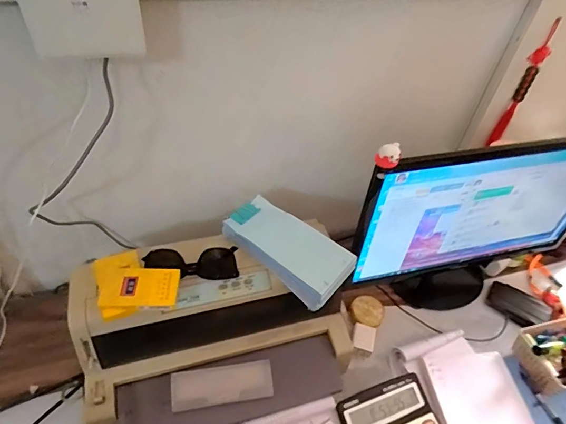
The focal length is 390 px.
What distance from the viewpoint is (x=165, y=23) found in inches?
19.52

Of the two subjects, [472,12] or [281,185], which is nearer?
[472,12]

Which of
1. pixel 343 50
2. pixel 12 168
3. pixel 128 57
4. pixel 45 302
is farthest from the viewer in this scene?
pixel 45 302

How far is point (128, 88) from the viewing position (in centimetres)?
53.8

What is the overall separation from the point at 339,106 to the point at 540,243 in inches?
20.95

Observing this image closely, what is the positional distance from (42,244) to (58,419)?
304 mm

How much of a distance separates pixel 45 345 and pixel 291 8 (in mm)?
726

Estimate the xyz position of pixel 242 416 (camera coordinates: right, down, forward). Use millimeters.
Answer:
(-61, 310, 595)

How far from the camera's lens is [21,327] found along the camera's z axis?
2.462 ft

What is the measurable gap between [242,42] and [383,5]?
244mm

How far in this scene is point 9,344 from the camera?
72.3cm

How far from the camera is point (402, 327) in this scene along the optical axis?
80.4cm

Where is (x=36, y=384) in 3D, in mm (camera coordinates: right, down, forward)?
(-421, 295, 670)

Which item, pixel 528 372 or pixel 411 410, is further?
pixel 528 372

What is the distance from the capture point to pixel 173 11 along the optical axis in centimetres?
49.2

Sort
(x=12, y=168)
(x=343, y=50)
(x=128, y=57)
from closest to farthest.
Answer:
(x=128, y=57) < (x=12, y=168) < (x=343, y=50)

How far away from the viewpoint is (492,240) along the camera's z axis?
777 mm

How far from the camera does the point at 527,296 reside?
867 mm

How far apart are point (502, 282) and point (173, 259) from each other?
72.8cm

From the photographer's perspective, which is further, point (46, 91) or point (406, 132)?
point (406, 132)

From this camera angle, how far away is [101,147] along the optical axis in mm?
591

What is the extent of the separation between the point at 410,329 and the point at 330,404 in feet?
0.87

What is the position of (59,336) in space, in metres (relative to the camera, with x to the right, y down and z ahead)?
(-0.418, 0.233, 0.733)
